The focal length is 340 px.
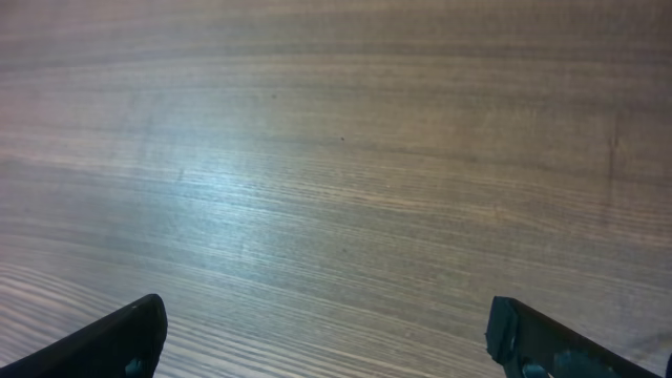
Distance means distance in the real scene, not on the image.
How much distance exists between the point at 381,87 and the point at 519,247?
181 mm

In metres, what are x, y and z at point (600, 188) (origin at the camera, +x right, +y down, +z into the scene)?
(0.200, 0.000, 0.253)

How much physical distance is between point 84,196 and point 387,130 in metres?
0.338

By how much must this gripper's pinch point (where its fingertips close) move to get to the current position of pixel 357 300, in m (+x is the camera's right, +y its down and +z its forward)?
(0.020, 0.056, 0.178)

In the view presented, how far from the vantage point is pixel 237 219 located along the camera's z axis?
32.0 centimetres

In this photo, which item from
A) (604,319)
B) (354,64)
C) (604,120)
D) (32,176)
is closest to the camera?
(604,319)

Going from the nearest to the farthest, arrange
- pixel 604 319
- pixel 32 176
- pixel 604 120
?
pixel 604 319 < pixel 604 120 < pixel 32 176

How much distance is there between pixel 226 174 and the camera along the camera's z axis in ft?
1.106

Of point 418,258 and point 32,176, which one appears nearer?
point 418,258

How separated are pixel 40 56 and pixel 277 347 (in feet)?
1.686

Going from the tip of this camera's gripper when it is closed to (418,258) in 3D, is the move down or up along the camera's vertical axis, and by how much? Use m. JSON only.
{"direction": "down", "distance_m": 0.021}

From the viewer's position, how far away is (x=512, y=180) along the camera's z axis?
27.0 centimetres

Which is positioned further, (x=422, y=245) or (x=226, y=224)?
(x=226, y=224)

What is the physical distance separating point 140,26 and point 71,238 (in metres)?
0.274

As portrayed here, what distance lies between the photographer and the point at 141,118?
388mm

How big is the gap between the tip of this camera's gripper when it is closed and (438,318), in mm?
190

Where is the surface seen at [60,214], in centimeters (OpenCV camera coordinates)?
(-30.4, 3.0, 37.6)

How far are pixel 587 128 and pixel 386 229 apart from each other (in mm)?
177

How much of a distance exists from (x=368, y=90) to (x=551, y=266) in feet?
0.691

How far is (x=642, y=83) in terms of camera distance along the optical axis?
0.266 metres

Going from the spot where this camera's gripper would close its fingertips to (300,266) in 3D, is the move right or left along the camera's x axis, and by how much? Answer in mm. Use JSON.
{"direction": "left", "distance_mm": 27}

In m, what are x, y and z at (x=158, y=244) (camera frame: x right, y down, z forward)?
(-0.172, 0.055, 0.334)

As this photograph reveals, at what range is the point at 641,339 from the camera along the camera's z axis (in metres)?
0.222

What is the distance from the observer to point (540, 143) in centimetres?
27.3

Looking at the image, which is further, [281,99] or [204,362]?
[281,99]

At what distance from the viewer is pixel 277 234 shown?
12.03 inches

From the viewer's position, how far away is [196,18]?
0.412m
